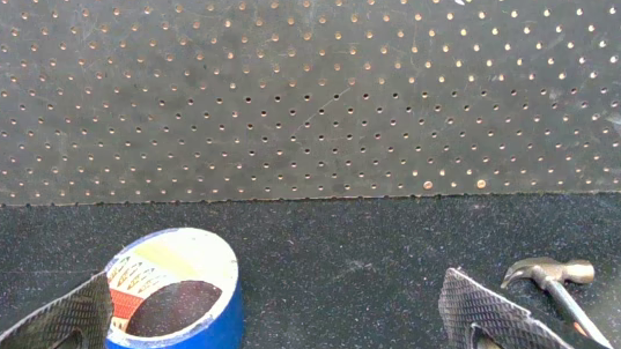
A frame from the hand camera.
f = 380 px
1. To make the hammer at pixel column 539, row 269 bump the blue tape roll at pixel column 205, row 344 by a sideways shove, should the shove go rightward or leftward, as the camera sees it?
leftward
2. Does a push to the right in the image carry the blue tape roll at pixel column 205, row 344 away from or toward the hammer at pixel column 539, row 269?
toward
